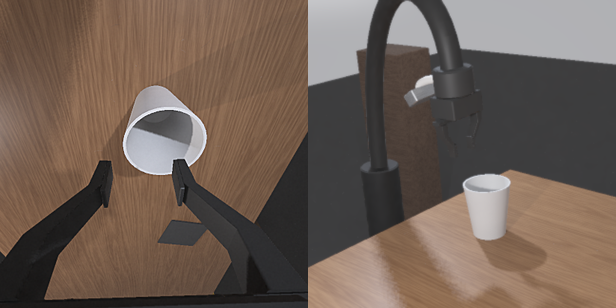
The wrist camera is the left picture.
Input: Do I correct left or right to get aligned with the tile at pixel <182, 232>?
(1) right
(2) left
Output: 1
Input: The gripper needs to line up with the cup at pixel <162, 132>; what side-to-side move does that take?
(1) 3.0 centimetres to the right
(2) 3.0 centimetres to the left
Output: 1
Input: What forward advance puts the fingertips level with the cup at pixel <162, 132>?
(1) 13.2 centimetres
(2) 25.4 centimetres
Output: 1
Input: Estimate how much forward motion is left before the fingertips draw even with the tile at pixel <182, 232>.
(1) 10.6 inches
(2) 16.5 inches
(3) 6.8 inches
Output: 3
